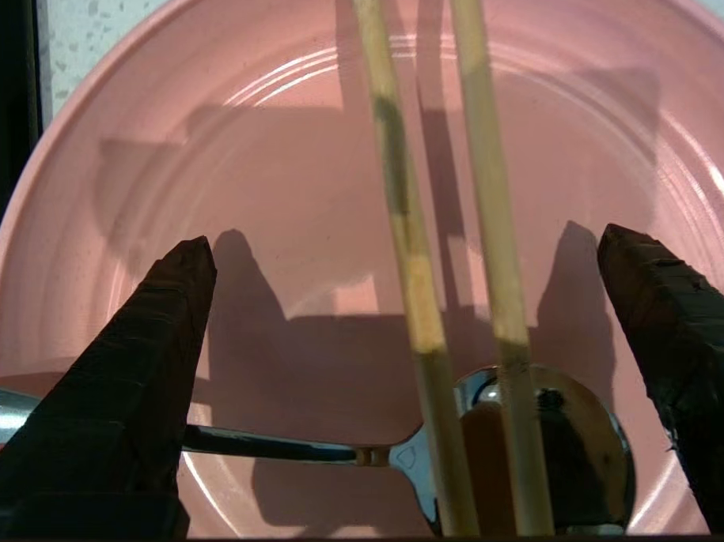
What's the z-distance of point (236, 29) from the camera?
15.0 cm
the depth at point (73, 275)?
14.6 cm
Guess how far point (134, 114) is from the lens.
14.6 cm
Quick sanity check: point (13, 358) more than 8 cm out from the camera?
yes
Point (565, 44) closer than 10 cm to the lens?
no
